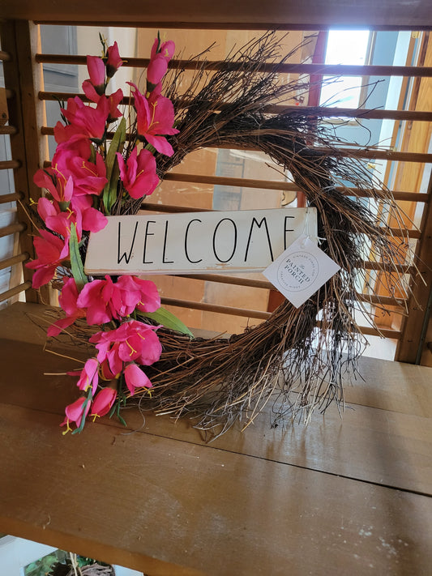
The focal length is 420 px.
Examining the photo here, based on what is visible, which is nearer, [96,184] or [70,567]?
[96,184]

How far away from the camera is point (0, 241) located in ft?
3.60

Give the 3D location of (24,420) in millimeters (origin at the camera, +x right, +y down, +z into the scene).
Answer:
(-336, 233, 740)

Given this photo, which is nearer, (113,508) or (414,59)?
(113,508)

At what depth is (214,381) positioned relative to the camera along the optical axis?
29.3 inches

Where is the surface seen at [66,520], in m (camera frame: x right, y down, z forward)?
(-0.20, 0.31, 0.56)

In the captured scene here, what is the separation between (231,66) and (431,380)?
2.53 ft

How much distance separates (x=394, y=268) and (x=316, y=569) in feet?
1.46

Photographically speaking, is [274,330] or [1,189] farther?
[1,189]

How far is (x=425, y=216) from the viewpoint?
905mm

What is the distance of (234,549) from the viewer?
20.9 inches

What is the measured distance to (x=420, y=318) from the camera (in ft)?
3.14

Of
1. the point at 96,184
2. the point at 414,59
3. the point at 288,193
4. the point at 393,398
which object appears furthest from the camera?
the point at 414,59

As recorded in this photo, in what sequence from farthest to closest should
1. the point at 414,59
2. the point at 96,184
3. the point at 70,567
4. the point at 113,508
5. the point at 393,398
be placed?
the point at 414,59 > the point at 70,567 > the point at 393,398 > the point at 96,184 > the point at 113,508

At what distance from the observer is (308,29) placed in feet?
2.81

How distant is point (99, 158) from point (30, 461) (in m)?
0.49

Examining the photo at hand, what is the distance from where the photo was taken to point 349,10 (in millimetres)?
715

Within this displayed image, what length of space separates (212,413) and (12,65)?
3.06 feet

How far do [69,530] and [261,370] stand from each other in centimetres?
36

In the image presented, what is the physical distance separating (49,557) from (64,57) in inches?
49.6

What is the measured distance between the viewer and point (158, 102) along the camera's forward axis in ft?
2.22

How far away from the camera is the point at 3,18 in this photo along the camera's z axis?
96 cm

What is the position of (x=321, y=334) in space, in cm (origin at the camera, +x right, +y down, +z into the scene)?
(17, 8, 69)
